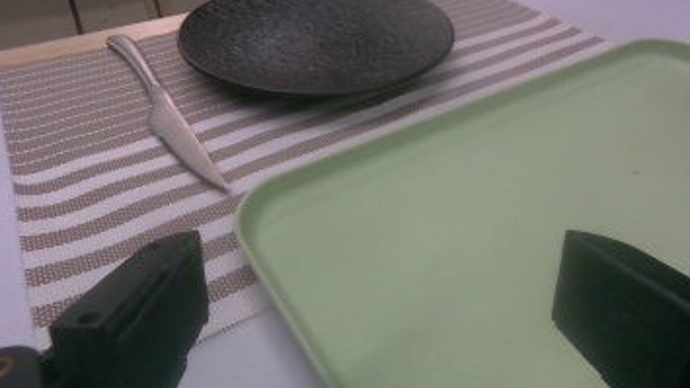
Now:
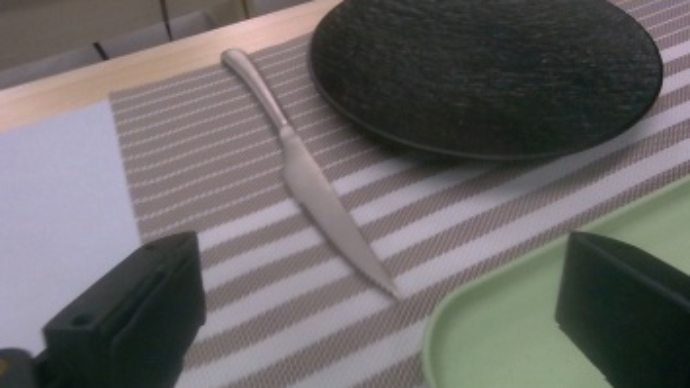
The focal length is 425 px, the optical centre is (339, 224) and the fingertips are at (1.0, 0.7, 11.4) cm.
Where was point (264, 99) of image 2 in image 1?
[141, 69]
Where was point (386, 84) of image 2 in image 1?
[245, 54]
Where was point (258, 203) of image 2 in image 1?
[124, 140]
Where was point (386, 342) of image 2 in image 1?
[216, 222]
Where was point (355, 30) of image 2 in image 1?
[224, 18]
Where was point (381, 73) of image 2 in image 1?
[241, 47]
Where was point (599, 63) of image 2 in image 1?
[408, 30]
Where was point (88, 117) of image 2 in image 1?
out of view
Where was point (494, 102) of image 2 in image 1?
[329, 60]
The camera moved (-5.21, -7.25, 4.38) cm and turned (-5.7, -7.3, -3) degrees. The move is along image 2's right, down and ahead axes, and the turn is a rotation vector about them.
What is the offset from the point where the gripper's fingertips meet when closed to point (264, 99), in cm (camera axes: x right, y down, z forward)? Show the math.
Match in image 1: (141, 69)
Lens distortion: small
Corrected for the turn = (141, 69) rotated by (5.7, 7.3, 3) degrees = (206, 19)
Shift in y = 19 - 99 = -80 px
Pixels from centre = 19 - 224 = -205 px
Depth = (focal length * move down - pixels from centre * move ahead) / shift = (425 * (-7.25) - (-205) * 4.38) / (-80) = (-3081.25 - (-897.9)) / (-80) = -2183.35 / (-80) = 27.3 cm
Right of the camera = (x - centre x) * depth / focal length = (264 - 339) * 27.3 / 425 = -4.8 cm
Down from the camera = (y - centre y) * depth / focal length = (99 - 224) * 27.3 / 425 = -8.0 cm
From the fingertips = (right, down, depth) - fingertips = (-4.8, -8.0, 27.3) - (1.0, 0.7, 11.4) = (-5.8, -8.7, 15.9) cm
Would the fingertips close on that exact spot? no
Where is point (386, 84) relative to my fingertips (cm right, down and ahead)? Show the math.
Match in image 1: (245, 54)
Lens distortion: small
Corrected for the turn = (245, 54) rotated by (5.7, 7.3, 3) degrees = (308, 3)
Shift in y = 3 - 84 = -81 px
Pixels from centre = 3 - 224 = -221 px
Depth = (focal length * move down - pixels from centre * move ahead) / shift = (425 * (-7.25) - (-221) * 4.38) / (-81) = (-3081.25 - (-967.98)) / (-81) = -2113.27 / (-81) = 26.1 cm
Right of the camera = (x - centre x) * depth / focal length = (386 - 339) * 26.1 / 425 = 2.9 cm
Down from the camera = (y - centre y) * depth / focal length = (84 - 224) * 26.1 / 425 = -8.6 cm
From the fingertips = (right, down, depth) - fingertips = (2.9, -8.6, 26.1) - (1.0, 0.7, 11.4) = (1.9, -9.3, 14.7) cm
Would the fingertips close on that exact spot? no
